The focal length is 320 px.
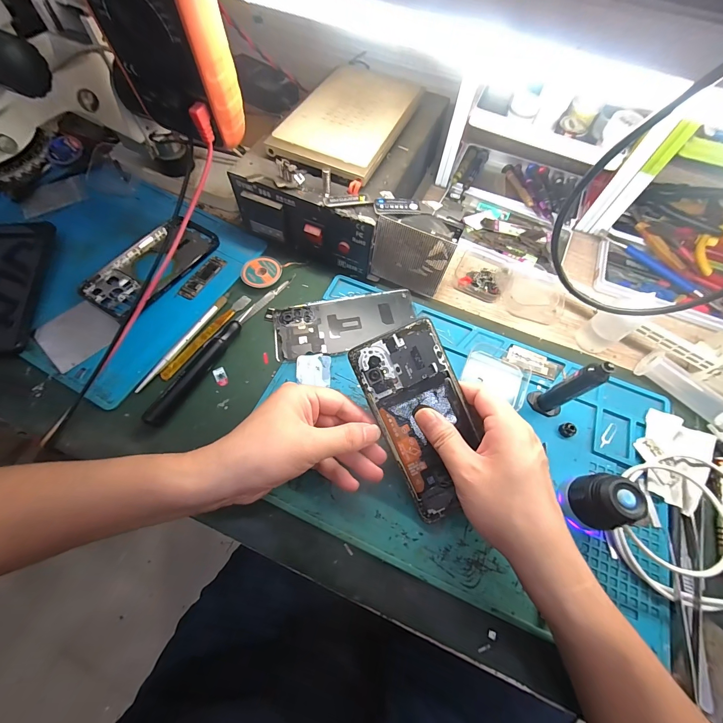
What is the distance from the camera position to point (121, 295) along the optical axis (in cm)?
34.3

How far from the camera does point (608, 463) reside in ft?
0.985

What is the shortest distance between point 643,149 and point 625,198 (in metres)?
0.054

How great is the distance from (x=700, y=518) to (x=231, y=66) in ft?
1.700

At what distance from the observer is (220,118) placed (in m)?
0.244

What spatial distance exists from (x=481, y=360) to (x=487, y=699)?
436mm

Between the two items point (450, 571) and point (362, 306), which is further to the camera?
point (362, 306)

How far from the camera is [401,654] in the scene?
43.4 cm

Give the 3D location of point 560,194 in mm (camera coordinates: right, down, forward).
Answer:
(278, -233, 449)

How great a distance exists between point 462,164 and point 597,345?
1.000 feet

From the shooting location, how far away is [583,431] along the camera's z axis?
1.025ft

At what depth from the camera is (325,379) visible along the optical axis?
32.2 centimetres

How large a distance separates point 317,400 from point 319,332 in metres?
0.110

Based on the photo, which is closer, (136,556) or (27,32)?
(27,32)

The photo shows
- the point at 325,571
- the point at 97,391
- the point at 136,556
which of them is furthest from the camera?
the point at 136,556

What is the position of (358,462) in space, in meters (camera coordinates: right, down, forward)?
(-0.003, 0.082, 0.260)

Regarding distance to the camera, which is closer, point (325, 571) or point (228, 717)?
point (325, 571)

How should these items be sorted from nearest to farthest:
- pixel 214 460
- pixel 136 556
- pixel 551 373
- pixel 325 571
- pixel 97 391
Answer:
pixel 214 460, pixel 325 571, pixel 97 391, pixel 551 373, pixel 136 556

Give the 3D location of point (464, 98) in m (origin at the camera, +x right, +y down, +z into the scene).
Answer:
(0.118, -0.301, 0.369)

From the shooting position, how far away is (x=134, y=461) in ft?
0.703

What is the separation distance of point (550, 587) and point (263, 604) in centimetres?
36.8

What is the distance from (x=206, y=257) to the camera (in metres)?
0.377

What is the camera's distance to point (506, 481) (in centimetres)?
20.3
